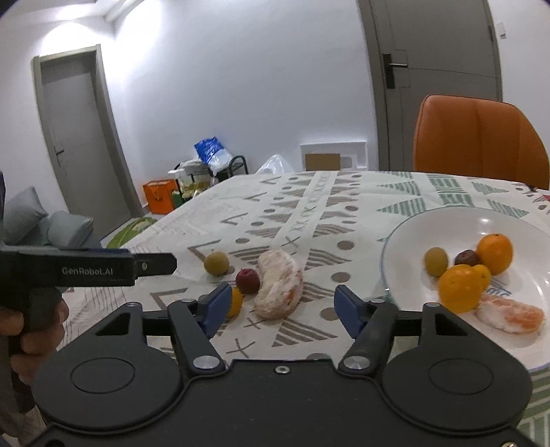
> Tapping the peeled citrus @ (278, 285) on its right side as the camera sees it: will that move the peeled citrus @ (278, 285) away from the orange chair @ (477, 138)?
Yes.
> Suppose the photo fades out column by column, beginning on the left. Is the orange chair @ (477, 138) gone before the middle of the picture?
No.
